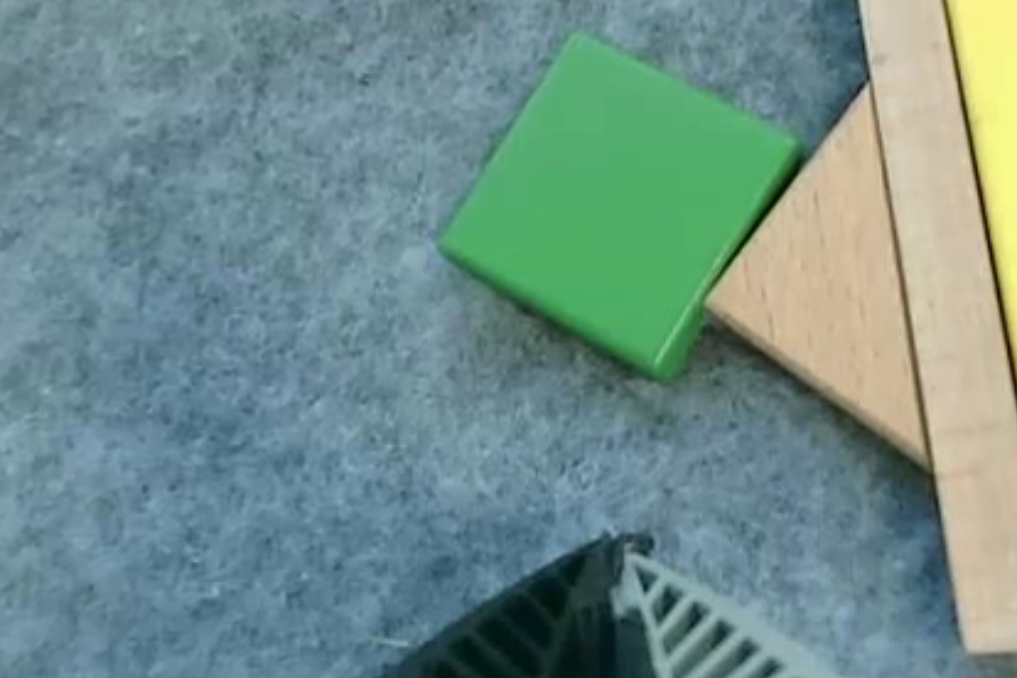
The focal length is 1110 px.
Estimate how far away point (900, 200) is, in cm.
13.7
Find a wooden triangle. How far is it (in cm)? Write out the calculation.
Position in the image: (829, 286)
Endpoints: (706, 306), (900, 275)
Apparent size = sqrt((900 - 706)**2 + (306 - 275)**2) = 196 px
Real size ~ 2.4 cm
Distance = focal length * real size / apparent size = 1110 * 2.4 / 196 = 13.6 cm
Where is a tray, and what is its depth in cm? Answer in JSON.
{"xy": [937, 185], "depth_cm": 13.6}
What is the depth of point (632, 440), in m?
0.151
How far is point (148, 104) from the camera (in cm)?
18.2
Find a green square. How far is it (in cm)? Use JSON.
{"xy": [622, 195], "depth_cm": 14.5}
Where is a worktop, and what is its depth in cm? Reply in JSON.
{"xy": [155, 308], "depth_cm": 17.4}
